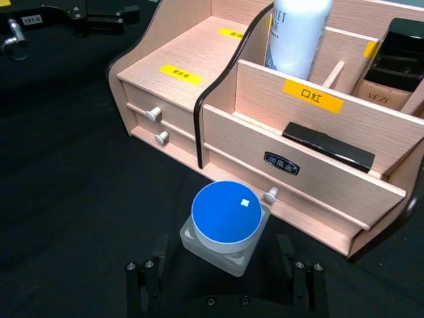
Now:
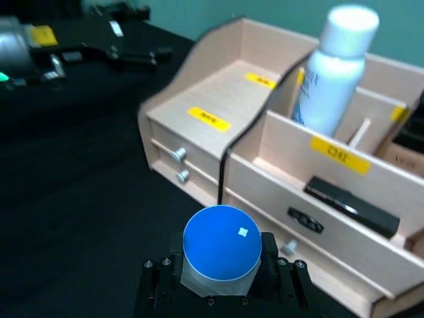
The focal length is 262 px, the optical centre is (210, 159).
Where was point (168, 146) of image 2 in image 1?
[143, 108]
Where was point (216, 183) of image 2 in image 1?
[194, 139]
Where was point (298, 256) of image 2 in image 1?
[279, 202]
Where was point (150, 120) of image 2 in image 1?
[122, 81]
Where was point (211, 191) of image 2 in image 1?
[190, 149]
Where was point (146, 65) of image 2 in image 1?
[113, 27]
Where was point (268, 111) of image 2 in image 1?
[240, 60]
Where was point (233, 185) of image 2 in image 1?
[210, 138]
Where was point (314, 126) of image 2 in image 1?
[287, 71]
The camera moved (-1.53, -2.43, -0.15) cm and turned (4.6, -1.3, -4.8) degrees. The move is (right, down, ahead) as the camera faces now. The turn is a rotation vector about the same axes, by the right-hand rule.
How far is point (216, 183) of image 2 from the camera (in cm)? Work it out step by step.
Match in image 1: (194, 139)
Lens distortion: small
Corrected for the turn = (194, 139) rotated by (-4.6, 1.3, 4.8) degrees = (201, 159)
Shift in y = 159 - 183 = -24 px
Pixels from centre = 159 - 159 = 0 px
Depth = (focal length · move down - pixels from centre · move ahead) / shift = (262 · (-2.43) - 0 · (-0.15)) / (-24) = (-636.66 - 0) / (-24) = -636.66 / (-24) = 26.5 cm
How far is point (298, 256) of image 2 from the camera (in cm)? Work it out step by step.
Match in image 1: (279, 202)
Lens distortion: small
Corrected for the turn = (279, 202) rotated by (-4.6, 1.3, 4.8) degrees = (282, 230)
Shift in y = 230 - 256 = -26 px
Pixels from centre = 230 - 159 = 71 px
Depth = (focal length · move down - pixels from centre · move ahead) / shift = (262 · (-2.43) - 71 · (-0.15)) / (-26) = (-636.66 - (-10.65)) / (-26) = -626.01 / (-26) = 24.1 cm
